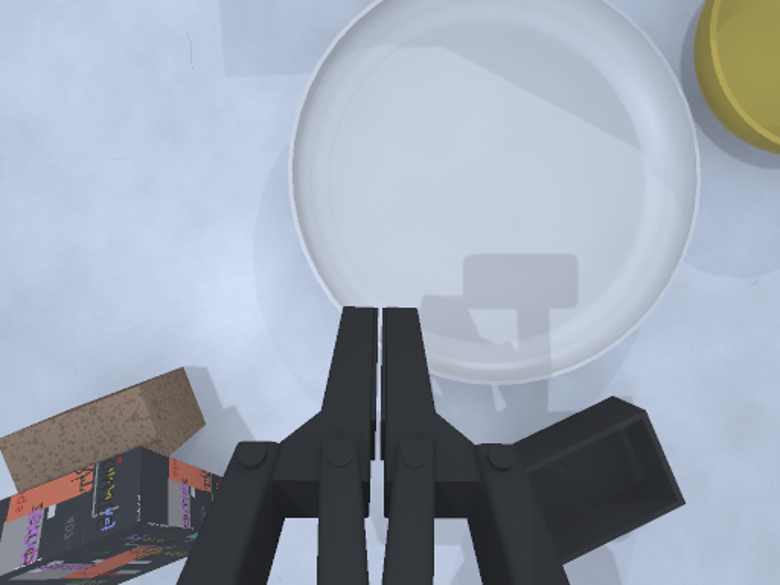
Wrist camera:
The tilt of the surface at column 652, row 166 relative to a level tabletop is 24 degrees.
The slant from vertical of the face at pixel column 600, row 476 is 90 degrees.
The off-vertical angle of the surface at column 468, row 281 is 90 degrees.
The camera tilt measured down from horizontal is 87 degrees.
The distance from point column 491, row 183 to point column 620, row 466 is 0.164 metres.
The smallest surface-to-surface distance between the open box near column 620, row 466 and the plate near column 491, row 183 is 0.030 metres.
